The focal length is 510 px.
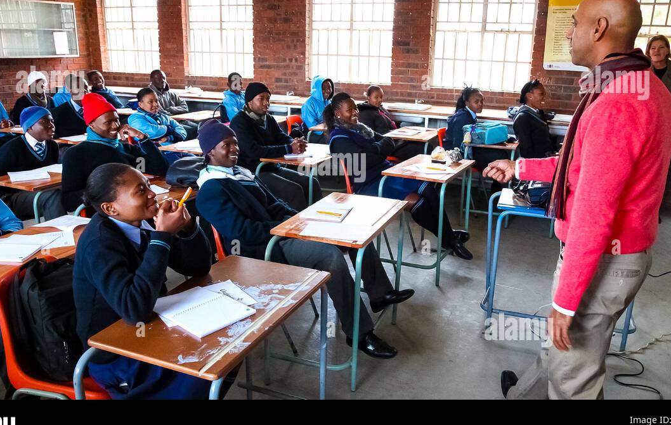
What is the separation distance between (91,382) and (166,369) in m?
0.27

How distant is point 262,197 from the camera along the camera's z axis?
9.38ft

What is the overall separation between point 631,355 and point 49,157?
4144 millimetres

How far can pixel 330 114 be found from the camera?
4.77m

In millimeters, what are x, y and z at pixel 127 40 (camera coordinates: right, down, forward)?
(-3702, -3066, 8967)

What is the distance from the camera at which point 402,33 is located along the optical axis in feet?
22.9

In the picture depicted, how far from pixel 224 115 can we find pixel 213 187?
4.22 metres

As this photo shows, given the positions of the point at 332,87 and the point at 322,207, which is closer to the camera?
the point at 322,207

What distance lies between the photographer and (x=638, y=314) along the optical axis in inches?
129

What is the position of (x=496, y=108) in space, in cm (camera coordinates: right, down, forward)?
(214, -138, 676)

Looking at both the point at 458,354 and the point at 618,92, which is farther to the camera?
the point at 458,354

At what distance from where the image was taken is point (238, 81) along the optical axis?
24.2 ft

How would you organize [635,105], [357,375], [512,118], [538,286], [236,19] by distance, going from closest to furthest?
[635,105] → [357,375] → [538,286] → [512,118] → [236,19]

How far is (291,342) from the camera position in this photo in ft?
8.78

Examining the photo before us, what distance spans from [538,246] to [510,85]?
3137 millimetres

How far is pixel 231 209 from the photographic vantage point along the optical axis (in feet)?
8.44

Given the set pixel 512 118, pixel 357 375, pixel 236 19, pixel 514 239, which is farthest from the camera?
pixel 236 19

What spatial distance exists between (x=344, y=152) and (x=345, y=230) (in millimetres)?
2086

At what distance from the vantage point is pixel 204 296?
174 centimetres

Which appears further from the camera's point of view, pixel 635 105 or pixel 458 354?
pixel 458 354

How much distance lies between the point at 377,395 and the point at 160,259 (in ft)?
4.27

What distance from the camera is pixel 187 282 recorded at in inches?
74.6

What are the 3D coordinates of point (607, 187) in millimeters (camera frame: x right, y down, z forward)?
(754, -69, 1422)
